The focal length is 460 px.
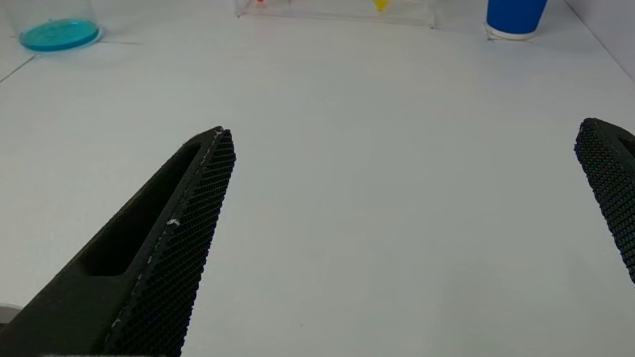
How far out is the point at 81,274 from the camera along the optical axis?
7.9 cm

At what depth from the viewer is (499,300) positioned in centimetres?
23.7

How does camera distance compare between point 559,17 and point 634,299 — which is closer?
point 634,299

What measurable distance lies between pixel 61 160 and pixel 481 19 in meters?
0.462

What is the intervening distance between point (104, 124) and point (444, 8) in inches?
16.36

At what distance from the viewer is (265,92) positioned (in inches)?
15.94

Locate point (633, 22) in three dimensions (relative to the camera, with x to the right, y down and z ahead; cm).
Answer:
(32.1, -15.9, 41.9)

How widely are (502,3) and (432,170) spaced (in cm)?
25.9

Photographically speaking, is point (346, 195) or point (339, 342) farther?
point (346, 195)

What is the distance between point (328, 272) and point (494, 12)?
37.5 cm

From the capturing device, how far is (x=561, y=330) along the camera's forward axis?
223 mm

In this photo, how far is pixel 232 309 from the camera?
0.794 ft

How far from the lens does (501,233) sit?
273 millimetres

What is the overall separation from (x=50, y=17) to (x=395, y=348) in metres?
0.435

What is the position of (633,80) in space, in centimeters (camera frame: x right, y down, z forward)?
(31.3, -9.7, 41.3)

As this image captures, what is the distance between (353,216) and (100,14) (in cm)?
42.9

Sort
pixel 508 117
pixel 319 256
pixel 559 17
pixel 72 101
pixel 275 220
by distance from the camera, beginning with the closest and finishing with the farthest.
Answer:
pixel 319 256, pixel 275 220, pixel 508 117, pixel 72 101, pixel 559 17

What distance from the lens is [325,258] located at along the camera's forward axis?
0.264m

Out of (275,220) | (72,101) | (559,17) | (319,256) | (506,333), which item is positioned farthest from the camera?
(559,17)

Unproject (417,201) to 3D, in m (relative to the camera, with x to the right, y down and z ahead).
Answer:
(0.067, 0.015, 0.297)

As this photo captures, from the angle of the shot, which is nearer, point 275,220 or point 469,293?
point 469,293

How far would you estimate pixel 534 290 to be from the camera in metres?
0.241

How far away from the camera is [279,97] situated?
1.307 feet
